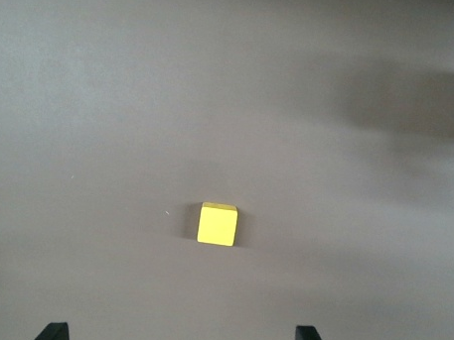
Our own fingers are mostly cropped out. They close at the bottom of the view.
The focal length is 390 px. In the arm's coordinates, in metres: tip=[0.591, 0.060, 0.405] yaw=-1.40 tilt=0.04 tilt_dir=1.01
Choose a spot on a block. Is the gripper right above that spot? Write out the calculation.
Block: at (217, 224)
Going straight down, the gripper lands at: (207, 215)
Error right in the picture ≈ 0.012 m
Error up in the picture ≈ -0.012 m
Picture right, in the arm's axes = (cos(yaw), sin(yaw)) = (cos(-1.40), sin(-1.40)) = (0.170, -0.985)
Picture up, in the arm's axes = (-sin(yaw), cos(yaw)) = (0.985, 0.170)
Move = error right · picture right + error up · picture up = 0.012 · (0.170, -0.985) + (-0.012) · (0.985, 0.170) = (-0.010, -0.014) m
Goal = tip + move = (0.591, 0.060) + (-0.010, -0.014) = (0.581, 0.046) m
Distance to move = √((-0.010)² + (-0.014)²) = 0.017 m
Lined up (within 0.02 m)? 0.017 < 0.02, so yes
